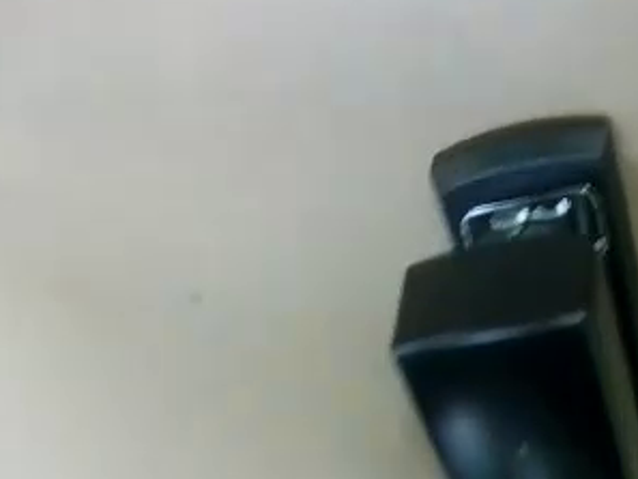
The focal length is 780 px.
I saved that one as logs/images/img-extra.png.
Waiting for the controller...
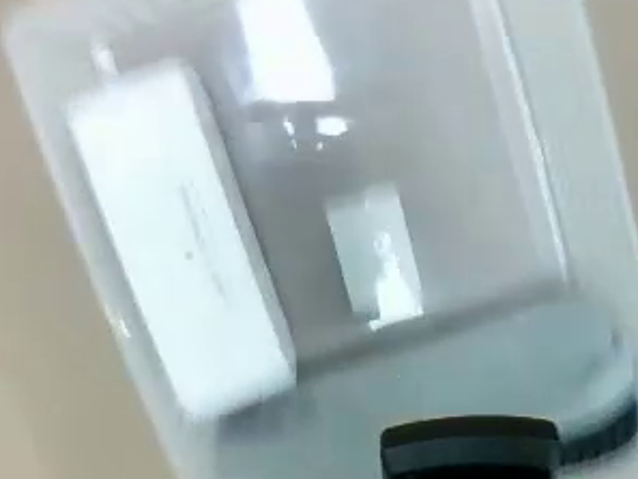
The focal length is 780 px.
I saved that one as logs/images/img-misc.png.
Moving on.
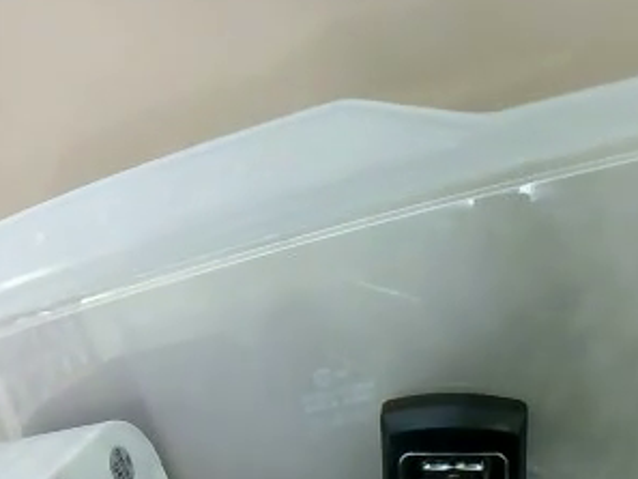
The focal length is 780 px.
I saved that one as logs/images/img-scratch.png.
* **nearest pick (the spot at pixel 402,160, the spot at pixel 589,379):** the spot at pixel 402,160
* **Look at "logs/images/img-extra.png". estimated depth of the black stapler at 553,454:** 97mm
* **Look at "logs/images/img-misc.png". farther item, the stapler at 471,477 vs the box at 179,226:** the box
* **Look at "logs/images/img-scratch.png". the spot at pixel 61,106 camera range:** 182mm
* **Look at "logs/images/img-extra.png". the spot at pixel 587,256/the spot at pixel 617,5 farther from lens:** the spot at pixel 617,5
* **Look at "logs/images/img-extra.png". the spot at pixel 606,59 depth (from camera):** 122mm
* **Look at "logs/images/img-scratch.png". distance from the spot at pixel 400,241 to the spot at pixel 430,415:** 42mm
